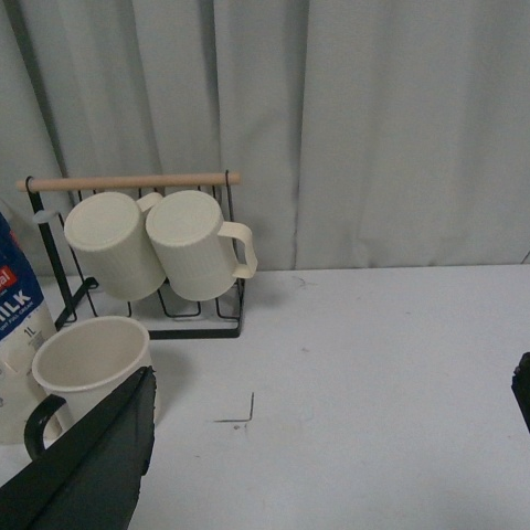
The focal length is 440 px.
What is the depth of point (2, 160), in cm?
52.4
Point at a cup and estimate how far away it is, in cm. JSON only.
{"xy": [190, 234], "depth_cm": 42.1}
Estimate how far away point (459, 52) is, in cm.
46.3
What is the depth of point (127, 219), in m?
0.428
